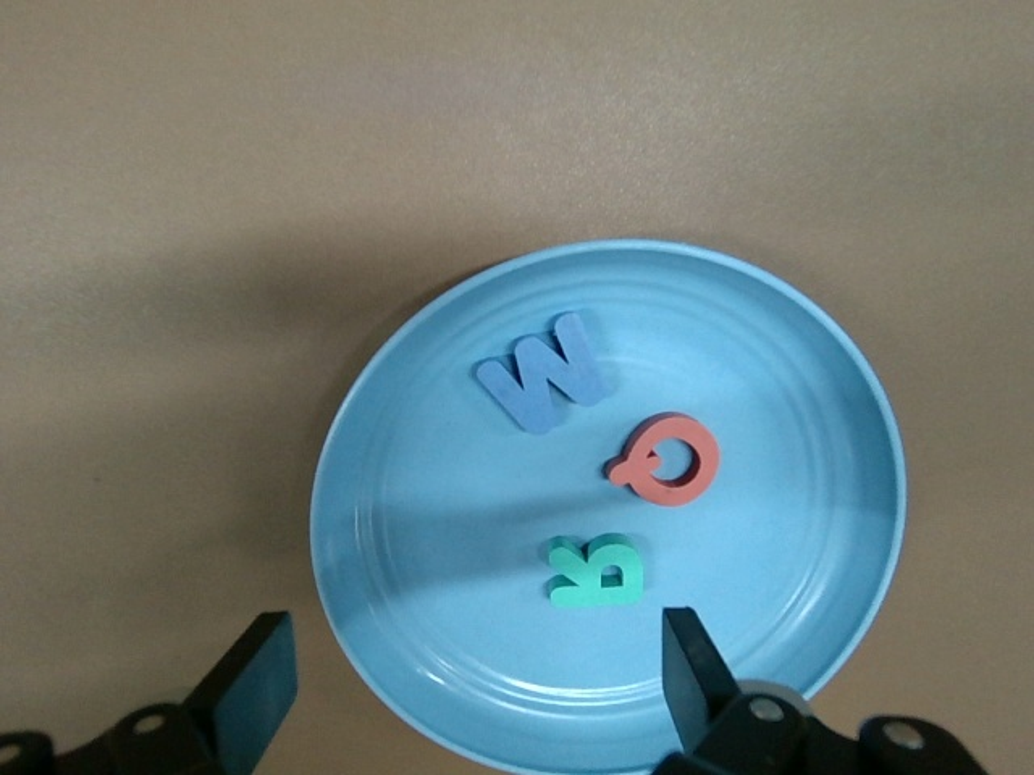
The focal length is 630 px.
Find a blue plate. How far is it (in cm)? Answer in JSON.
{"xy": [440, 501], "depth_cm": 22.1}
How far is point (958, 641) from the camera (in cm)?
25.2
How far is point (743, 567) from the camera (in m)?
0.233
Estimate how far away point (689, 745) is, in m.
0.120
